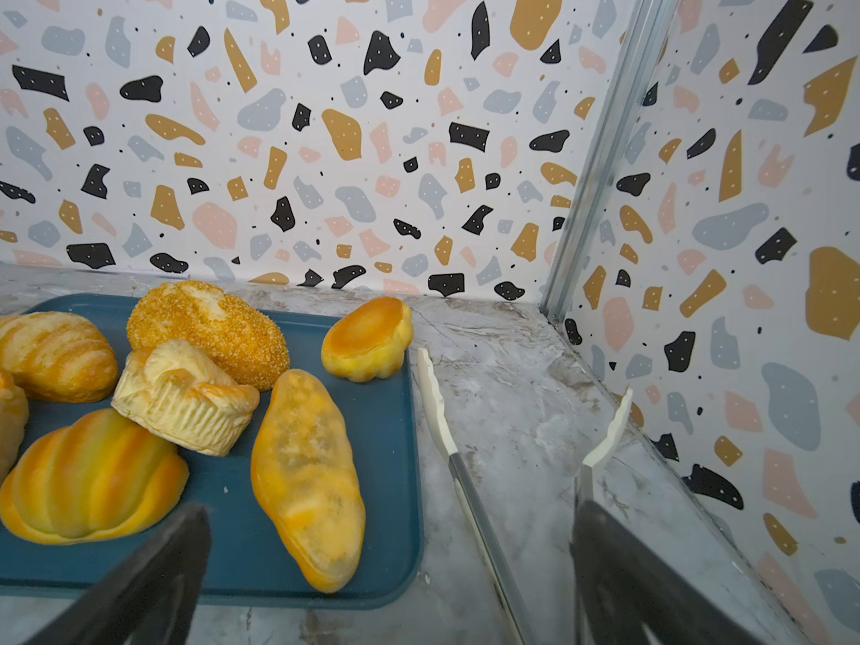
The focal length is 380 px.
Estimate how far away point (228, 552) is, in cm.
21.5
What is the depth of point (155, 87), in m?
0.435
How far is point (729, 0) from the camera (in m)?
0.362
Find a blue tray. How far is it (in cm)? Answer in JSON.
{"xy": [252, 571], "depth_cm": 20.8}
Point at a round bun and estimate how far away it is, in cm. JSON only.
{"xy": [189, 309], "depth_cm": 30.9}
